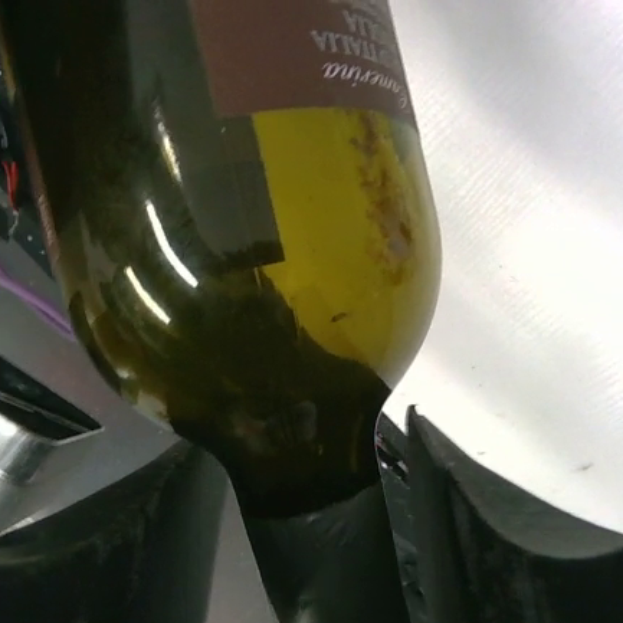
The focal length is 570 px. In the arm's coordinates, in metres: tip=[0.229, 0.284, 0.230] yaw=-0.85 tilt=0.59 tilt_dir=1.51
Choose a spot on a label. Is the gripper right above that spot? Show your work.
Label: at (275, 53)
Going straight down, the gripper lands at: (487, 227)
Error right in the image ≈ 0.008 m, after correcting for the viewing angle (in raw pixels, the point is left of the landing spot)
Error up in the image ≈ 0.086 m
Image right, in the arm's axes = (cos(yaw), sin(yaw)) = (cos(-0.85), sin(-0.85)) = (0.660, -0.751)
Image up, in the arm's axes = (-sin(yaw), cos(yaw)) = (0.751, 0.660)
Move = error right · image right + error up · image up = 0.008 · (0.660, -0.751) + 0.086 · (0.751, 0.660) = (0.070, 0.051) m
Target = tip + move = (0.229, 0.284) + (0.070, 0.051) = (0.299, 0.335) m
Length of the move = √(0.070² + 0.051²) = 0.087 m
Lined up (within 0.02 m)? 0.087 ≥ 0.02, so no
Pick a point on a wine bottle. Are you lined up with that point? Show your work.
Wine bottle: at (225, 151)
Going straight down, the gripper lands at: (487, 227)
Error right in the image ≈ 0.003 m
Error up in the image ≈ 0.072 m
Image right, in the arm's axes = (cos(yaw), sin(yaw)) = (cos(-0.85), sin(-0.85)) = (0.660, -0.751)
Image up, in the arm's axes = (-sin(yaw), cos(yaw)) = (0.751, 0.660)
Move = error right · image right + error up · image up = 0.003 · (0.660, -0.751) + 0.072 · (0.751, 0.660) = (0.056, 0.045) m
Target = tip + move = (0.229, 0.284) + (0.056, 0.045) = (0.285, 0.329) m
Length of the move = √(0.056² + 0.045²) = 0.072 m
Lined up (within 0.02 m)? 0.072 ≥ 0.02, so no
